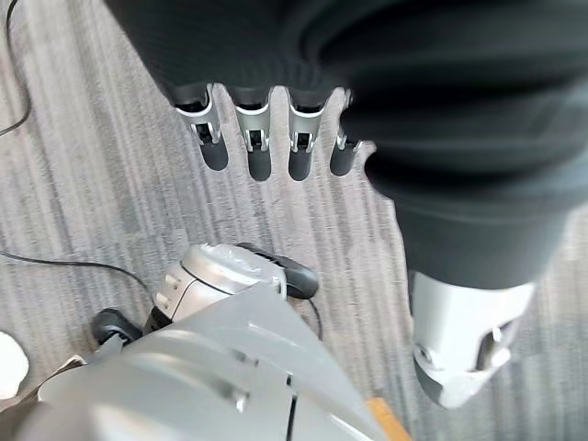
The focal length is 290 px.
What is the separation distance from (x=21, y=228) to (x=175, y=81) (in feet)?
2.297

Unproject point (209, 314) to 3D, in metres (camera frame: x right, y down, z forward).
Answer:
(-0.055, 0.047, 0.176)

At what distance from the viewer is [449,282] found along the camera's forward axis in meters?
0.066

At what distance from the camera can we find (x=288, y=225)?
60.9cm

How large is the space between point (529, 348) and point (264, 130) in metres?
0.874

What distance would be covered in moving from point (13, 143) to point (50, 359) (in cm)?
43.0

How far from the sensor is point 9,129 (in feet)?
1.795

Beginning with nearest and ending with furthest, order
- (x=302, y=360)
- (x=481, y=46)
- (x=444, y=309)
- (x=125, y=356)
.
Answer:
(x=481, y=46) → (x=444, y=309) → (x=125, y=356) → (x=302, y=360)

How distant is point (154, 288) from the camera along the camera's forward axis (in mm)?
592

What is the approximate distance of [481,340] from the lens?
7.1 centimetres

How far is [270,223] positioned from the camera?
1.982ft

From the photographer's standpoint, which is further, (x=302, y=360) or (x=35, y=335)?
(x=35, y=335)

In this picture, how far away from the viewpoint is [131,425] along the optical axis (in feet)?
0.318

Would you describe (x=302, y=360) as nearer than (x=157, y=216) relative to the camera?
Yes

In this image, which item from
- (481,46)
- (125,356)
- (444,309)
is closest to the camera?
(481,46)

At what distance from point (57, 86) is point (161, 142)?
21.5cm

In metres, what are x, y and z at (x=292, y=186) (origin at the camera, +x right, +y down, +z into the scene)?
(-0.016, -0.107, 0.603)

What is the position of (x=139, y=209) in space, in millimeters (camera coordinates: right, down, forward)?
(-323, -56, 579)

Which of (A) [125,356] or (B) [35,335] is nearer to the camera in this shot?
(A) [125,356]

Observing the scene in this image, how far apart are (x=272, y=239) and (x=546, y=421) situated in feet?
2.803

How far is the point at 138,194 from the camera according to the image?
577 mm

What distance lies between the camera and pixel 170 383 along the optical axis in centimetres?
11.7

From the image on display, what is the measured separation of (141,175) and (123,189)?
0.044 meters
